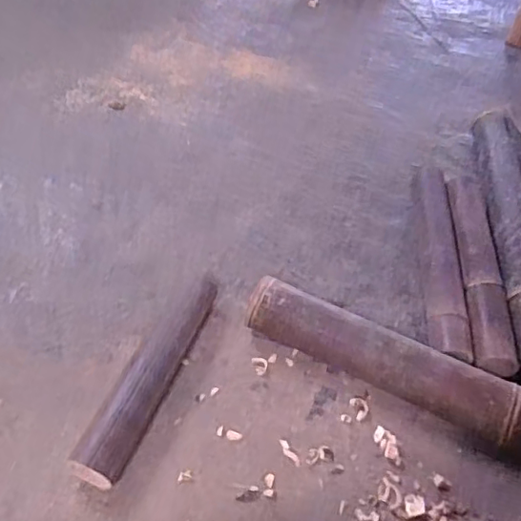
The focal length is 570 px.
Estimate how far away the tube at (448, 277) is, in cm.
83.7
